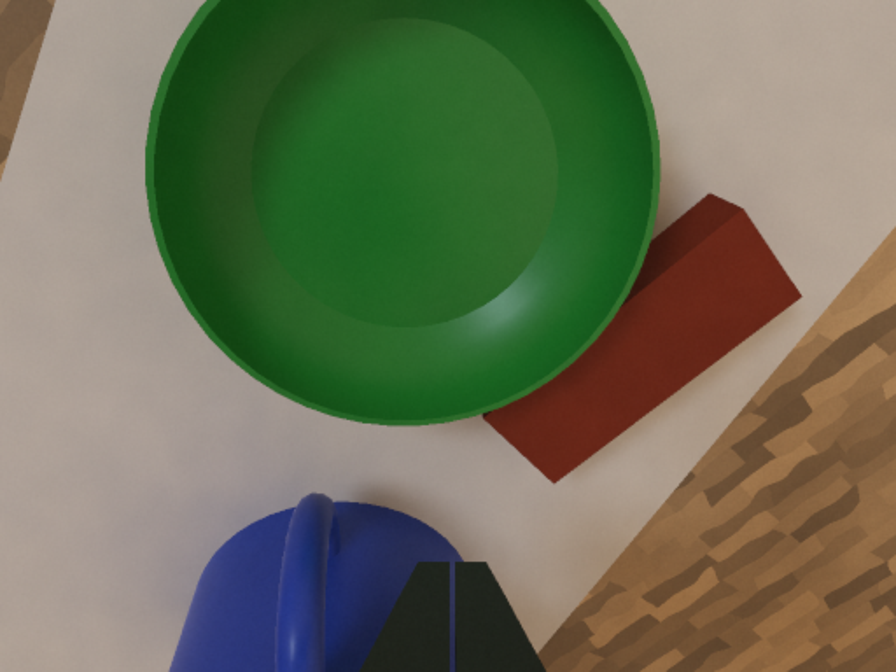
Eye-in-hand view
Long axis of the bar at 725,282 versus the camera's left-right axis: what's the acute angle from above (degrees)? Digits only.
42

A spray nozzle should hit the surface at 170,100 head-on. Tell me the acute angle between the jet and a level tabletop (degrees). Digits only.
9

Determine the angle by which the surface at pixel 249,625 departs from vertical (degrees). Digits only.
0

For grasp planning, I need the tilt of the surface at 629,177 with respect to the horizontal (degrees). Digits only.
67

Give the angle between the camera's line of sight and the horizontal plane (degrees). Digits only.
64

